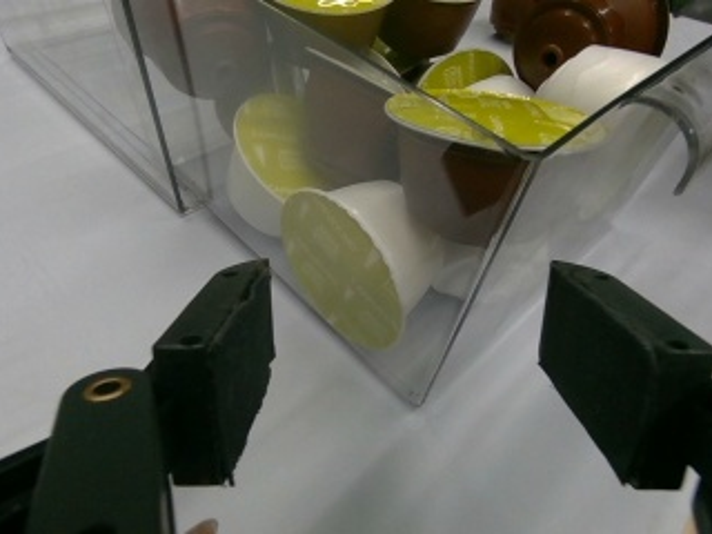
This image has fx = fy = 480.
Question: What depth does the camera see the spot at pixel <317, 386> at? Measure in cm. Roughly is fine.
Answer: 20cm

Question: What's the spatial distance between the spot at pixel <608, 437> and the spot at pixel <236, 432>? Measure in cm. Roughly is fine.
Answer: 6cm

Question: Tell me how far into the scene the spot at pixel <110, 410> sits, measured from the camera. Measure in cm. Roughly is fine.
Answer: 6cm

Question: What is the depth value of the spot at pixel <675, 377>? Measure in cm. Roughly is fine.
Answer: 7cm

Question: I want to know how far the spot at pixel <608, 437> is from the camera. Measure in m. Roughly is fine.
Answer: 0.08m

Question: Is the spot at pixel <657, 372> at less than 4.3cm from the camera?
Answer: no

